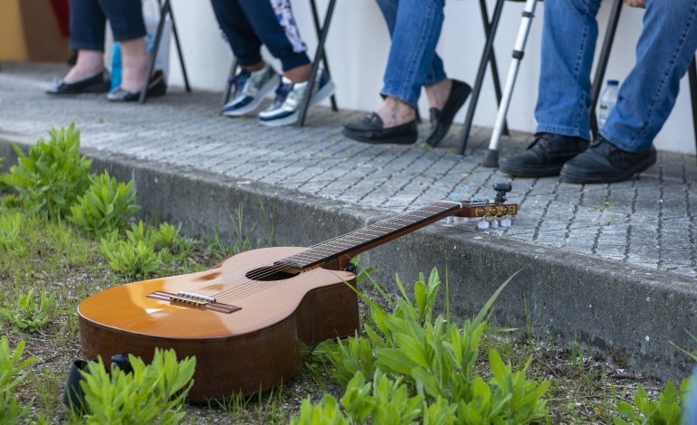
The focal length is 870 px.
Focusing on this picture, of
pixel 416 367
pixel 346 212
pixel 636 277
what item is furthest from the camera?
pixel 346 212

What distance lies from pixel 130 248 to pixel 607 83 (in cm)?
187

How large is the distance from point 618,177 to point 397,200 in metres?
0.70

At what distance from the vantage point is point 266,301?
64.1 inches

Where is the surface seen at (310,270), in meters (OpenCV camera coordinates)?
(-0.08, 0.12, 1.78)

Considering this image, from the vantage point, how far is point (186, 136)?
11.5 feet

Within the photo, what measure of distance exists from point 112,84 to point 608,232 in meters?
3.33

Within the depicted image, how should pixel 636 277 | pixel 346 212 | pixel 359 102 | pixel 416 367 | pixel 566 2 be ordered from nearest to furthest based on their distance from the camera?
pixel 416 367 < pixel 636 277 < pixel 346 212 < pixel 566 2 < pixel 359 102

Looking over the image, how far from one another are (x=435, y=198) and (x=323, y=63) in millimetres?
1953

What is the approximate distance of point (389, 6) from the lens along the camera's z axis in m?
3.41

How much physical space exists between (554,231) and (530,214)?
6.8 inches

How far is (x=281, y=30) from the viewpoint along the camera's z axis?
152 inches

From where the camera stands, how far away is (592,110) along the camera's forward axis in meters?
3.22

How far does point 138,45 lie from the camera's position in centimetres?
457

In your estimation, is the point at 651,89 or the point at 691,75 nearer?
the point at 651,89

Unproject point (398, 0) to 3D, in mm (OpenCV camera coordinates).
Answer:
(194, -820, 3367)

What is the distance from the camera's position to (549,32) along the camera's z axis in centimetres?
274

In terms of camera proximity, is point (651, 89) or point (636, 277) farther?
point (651, 89)

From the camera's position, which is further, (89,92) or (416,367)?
(89,92)

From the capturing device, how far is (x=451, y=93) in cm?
340

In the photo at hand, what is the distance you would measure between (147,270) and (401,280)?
0.64 metres

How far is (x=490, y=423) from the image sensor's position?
4.34ft

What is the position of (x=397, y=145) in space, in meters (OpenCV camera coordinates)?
(0.19, -0.26, 3.33)
